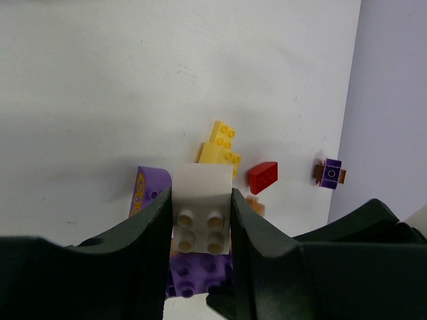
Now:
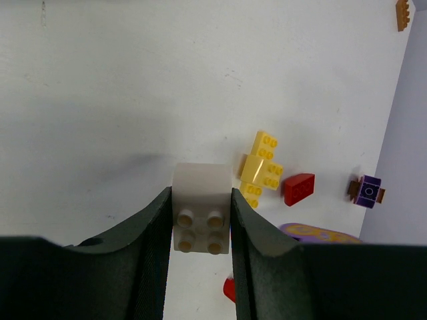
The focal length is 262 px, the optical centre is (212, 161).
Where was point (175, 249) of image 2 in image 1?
moved
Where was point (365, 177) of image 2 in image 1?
[327, 160]
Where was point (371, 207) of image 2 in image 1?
[334, 187]
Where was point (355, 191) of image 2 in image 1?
[319, 174]
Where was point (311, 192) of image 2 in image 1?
[276, 179]
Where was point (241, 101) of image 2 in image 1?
[196, 96]
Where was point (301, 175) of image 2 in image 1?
[264, 164]
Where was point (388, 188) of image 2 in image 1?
[350, 169]
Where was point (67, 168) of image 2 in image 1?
[17, 176]
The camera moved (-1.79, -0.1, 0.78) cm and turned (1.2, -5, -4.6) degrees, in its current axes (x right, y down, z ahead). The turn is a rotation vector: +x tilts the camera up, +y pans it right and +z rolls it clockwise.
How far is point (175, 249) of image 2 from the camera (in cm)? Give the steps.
Match in image 1: it moved, so can't triangulate
Depth by eye ≈ 14.1 cm
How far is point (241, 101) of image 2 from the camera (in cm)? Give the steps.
Match in image 1: (196, 96)
Lens distortion: small
Without the rotation = (196, 96) rotated by (-1.2, 5, 4.6) degrees = (224, 102)
Shift in x = 224 - 241 = -17 px
Pixels from centre = 224 - 212 = 12 px
Depth = (focal length * move right - pixels from centre * move ahead) / shift = (262 * (-1.79) - 12 * 0.78) / (-17) = (-468.98 - 9.36) / (-17) = -478.34 / (-17) = 28.1 cm
